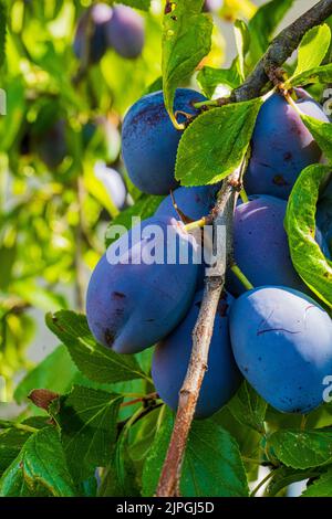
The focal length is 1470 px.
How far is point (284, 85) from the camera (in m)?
0.526
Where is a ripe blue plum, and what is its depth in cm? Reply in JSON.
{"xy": [142, 286], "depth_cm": 48.3}
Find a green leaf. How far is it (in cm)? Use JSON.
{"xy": [199, 462], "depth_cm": 51.8}
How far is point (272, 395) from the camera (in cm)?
47.7
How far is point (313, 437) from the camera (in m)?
0.518
